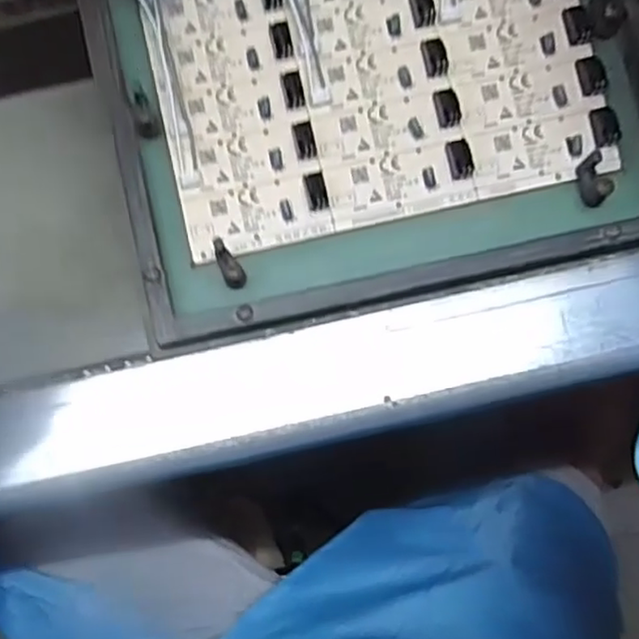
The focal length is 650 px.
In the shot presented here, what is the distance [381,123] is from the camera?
31.4 cm

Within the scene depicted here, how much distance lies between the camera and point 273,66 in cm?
31.6

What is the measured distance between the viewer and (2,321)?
38.2cm

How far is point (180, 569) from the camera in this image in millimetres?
477

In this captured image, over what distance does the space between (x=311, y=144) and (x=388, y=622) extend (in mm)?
319

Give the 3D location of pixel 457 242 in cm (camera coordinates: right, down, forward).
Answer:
(5.8, -2.9, 30.1)

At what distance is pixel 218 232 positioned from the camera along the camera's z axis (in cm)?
30.0

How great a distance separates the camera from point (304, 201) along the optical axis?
302mm

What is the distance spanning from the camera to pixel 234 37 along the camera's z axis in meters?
0.319

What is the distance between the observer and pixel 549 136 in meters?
0.316

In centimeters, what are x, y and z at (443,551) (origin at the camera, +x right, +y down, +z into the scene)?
(9.4, 18.6, 49.3)

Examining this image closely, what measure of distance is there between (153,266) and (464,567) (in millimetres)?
343

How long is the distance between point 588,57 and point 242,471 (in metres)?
0.558

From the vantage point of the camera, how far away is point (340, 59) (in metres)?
0.319

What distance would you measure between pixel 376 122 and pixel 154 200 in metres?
0.106

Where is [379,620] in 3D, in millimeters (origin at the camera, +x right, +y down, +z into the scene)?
(40, 216, 432)
